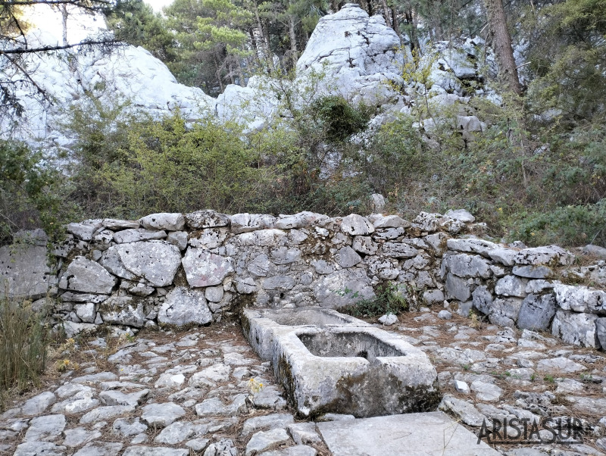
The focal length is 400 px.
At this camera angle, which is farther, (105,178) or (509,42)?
(509,42)

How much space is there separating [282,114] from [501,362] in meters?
6.89

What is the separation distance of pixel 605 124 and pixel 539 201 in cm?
285

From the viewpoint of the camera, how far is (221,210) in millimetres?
5445

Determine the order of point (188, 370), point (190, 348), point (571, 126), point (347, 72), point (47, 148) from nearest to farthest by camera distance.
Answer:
point (188, 370) → point (190, 348) → point (47, 148) → point (571, 126) → point (347, 72)

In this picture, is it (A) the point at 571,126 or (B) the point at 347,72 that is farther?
(B) the point at 347,72

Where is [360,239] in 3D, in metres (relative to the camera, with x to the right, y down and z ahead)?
(0.71, 0.15, 4.94)

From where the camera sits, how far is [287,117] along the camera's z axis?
8398 mm

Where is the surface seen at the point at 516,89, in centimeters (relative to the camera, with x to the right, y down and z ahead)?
(427, -278, 797)

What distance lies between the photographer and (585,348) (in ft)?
10.4

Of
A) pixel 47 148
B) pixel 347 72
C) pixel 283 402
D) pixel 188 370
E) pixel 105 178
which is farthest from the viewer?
pixel 347 72

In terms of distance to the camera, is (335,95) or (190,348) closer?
(190,348)

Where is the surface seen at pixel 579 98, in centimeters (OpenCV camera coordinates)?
(625, -291, 898)

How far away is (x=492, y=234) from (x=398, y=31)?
1618 centimetres

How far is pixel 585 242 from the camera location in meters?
4.33

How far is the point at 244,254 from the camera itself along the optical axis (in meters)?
4.66

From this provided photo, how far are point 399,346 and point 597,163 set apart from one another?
4198mm

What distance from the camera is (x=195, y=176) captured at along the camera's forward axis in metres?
5.40

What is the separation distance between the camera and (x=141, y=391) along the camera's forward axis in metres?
2.69

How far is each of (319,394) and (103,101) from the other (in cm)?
1008

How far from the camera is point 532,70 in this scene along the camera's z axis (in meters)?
11.0

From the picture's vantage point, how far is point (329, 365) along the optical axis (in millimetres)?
2328

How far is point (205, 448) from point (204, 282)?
260 centimetres
